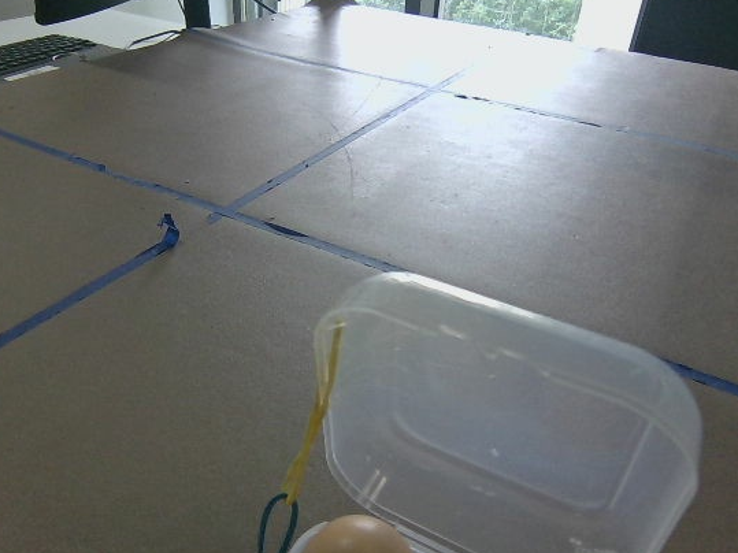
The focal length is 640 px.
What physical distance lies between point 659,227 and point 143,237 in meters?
0.400

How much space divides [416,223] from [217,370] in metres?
0.218

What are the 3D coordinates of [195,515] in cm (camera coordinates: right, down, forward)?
(-7.3, 10.0, 26.3)

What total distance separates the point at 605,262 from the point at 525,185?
13.2 cm

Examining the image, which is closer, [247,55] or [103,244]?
[103,244]

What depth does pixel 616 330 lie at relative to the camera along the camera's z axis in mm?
395

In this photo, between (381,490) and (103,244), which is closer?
(381,490)

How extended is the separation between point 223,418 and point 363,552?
141 millimetres

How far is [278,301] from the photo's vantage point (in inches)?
15.64

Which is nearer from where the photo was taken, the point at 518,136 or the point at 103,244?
the point at 103,244

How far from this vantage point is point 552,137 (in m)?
0.681

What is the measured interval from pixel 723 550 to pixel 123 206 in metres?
0.442

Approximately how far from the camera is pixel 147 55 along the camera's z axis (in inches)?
34.26

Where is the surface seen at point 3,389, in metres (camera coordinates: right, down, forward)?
(-0.185, 0.057, 0.317)

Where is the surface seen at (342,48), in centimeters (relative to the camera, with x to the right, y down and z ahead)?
(-3.9, -34.1, 96.0)

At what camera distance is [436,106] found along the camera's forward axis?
75.2cm

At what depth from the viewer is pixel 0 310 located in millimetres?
373

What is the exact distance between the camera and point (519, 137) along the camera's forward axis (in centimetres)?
67.5

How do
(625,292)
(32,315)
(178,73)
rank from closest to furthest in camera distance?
(32,315) < (625,292) < (178,73)

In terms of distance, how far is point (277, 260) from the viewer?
0.438 meters

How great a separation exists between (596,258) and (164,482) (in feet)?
1.105

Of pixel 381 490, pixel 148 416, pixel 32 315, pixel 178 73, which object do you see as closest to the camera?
pixel 381 490

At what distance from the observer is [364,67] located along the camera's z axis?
876 mm
